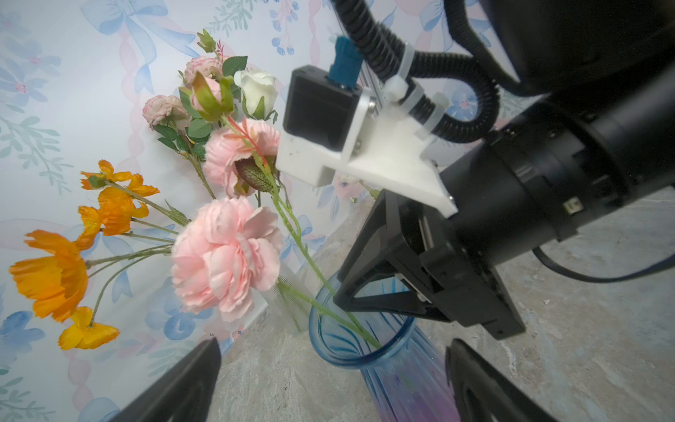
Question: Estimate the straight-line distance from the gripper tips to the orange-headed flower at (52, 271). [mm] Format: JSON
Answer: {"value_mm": 204}

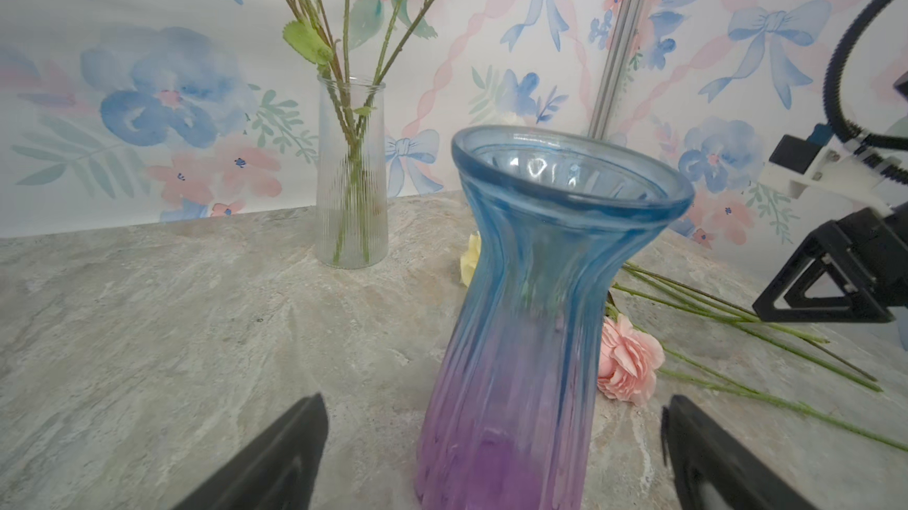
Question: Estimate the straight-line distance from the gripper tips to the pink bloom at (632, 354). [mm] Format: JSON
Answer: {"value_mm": 258}

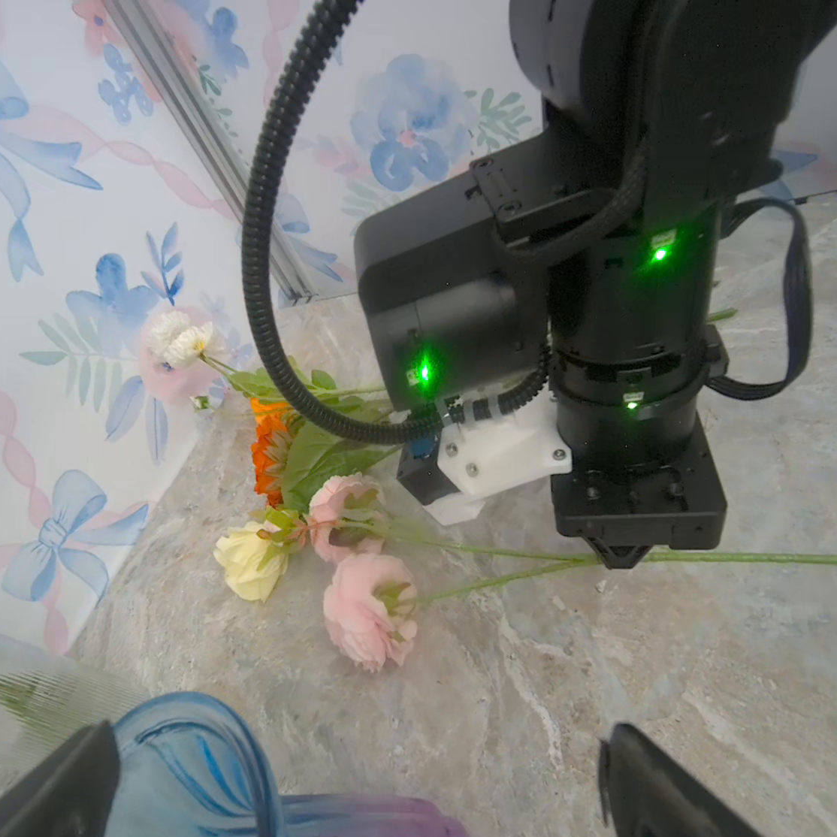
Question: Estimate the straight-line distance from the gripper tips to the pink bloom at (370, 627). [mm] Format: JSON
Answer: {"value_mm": 277}

